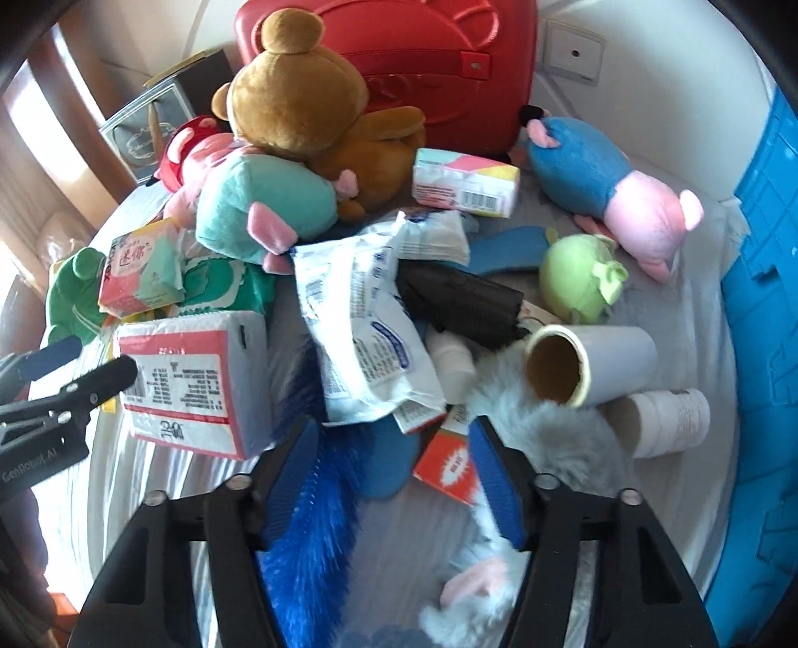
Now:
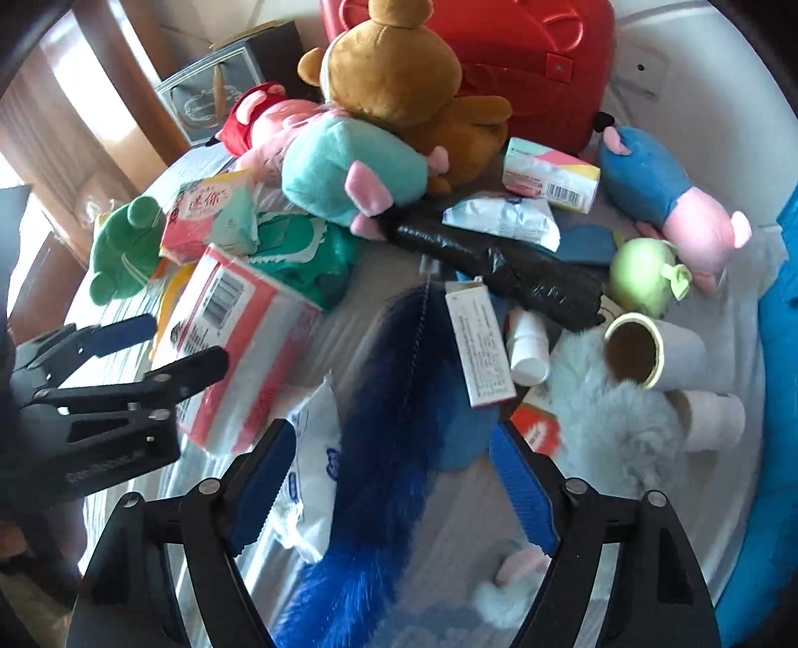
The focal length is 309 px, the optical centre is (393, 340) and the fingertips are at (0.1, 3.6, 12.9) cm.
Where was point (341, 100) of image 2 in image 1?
[248, 136]
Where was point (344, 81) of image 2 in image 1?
[245, 117]
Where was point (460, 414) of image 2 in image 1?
[379, 444]
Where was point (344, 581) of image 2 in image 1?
[286, 606]
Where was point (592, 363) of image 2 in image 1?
[507, 385]
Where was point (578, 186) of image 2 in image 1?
[495, 189]
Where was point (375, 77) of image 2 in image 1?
[271, 109]
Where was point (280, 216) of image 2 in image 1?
[203, 261]
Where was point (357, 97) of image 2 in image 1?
[260, 132]
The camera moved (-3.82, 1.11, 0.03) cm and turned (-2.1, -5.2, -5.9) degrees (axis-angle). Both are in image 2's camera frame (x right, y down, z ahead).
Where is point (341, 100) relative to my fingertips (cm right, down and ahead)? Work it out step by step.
Same point in image 1: (248, 136)
Lens distortion: too large to triangulate
Depth ≈ 17.6 cm
Right of the camera ≈ -3.8 cm
Down from the camera ≈ -17.9 cm
Offset = (right, down, depth) − fingertips = (-3.8, -17.9, 17.6) − (0.1, 3.6, 12.9) = (-3.9, -21.5, 4.7) cm
Between the fingers? no
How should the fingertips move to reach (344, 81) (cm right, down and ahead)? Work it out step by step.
Same point in image 1: (245, 117)
Lens distortion: too large to triangulate
Depth ≈ 15.7 cm
Right of the camera ≈ -3.4 cm
Down from the camera ≈ -18.3 cm
Offset = (right, down, depth) − fingertips = (-3.4, -18.3, 15.7) − (0.1, 3.6, 12.9) = (-3.5, -21.9, 2.8) cm
Between the fingers? no
